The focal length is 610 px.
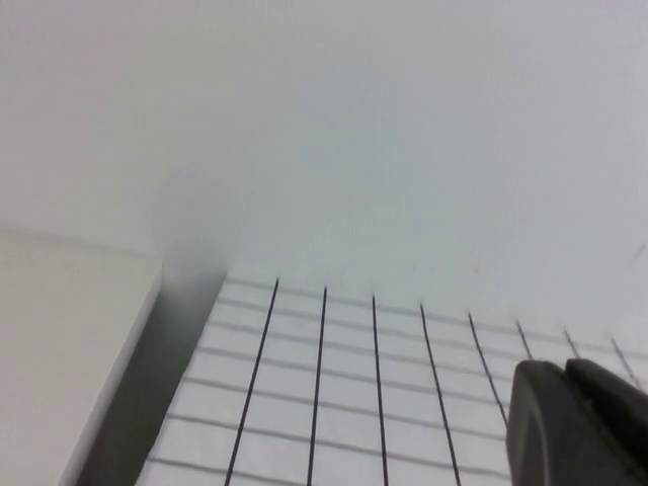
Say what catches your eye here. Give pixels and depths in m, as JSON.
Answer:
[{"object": "wall", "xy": [354, 132], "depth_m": 0.546}, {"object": "white block", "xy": [61, 354], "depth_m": 0.462}]

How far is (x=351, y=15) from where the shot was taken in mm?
502

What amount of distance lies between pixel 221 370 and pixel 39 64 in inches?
12.08

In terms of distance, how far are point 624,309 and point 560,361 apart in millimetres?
95

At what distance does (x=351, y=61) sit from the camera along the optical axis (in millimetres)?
519

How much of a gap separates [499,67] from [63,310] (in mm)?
420

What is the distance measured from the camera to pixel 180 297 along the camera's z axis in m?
0.623

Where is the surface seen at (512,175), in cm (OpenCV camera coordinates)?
(17.6, -6.9, 56.0)

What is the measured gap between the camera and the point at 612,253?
587mm

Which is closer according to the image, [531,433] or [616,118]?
[531,433]

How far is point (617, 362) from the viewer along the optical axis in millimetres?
588

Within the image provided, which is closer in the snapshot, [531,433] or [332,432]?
[531,433]

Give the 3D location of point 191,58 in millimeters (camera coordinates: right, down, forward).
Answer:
(-108, -164, 521)

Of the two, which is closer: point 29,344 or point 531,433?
point 531,433

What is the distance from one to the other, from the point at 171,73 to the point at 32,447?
0.315 metres

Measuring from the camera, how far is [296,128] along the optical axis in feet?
1.790

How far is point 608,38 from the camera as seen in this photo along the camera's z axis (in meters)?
0.508

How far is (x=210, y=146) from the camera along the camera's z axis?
555mm
